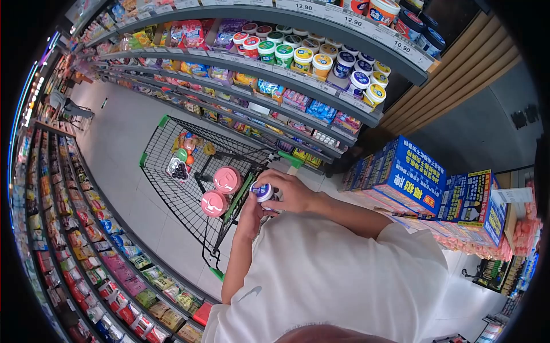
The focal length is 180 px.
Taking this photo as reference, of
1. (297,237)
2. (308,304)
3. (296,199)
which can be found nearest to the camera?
(308,304)

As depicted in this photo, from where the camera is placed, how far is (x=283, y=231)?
390 millimetres

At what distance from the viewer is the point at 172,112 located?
1.520 metres

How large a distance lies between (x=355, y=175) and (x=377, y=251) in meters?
0.815

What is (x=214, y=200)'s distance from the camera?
901 millimetres

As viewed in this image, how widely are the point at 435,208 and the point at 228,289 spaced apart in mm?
825

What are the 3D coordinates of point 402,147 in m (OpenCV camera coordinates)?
(0.486, -0.116, 0.559)

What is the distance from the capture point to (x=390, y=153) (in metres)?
0.600

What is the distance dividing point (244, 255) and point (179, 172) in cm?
83.5

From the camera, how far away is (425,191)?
53.6 centimetres

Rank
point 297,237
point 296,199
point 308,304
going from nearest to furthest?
point 308,304
point 297,237
point 296,199

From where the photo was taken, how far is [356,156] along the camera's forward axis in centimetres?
101.0

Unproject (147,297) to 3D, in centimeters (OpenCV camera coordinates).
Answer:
(-106.8, 98.0, 88.0)

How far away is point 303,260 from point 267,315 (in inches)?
4.26

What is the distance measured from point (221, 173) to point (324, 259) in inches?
31.02

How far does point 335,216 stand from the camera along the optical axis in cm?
38.3

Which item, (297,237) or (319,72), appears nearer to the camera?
(297,237)

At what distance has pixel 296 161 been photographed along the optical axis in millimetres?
577

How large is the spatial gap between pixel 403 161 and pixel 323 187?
3.017 feet

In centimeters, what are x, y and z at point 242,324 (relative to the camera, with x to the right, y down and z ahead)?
(-5.0, 21.1, 18.2)

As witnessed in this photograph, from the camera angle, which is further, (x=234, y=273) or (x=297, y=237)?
(x=234, y=273)

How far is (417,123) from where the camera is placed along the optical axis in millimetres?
649
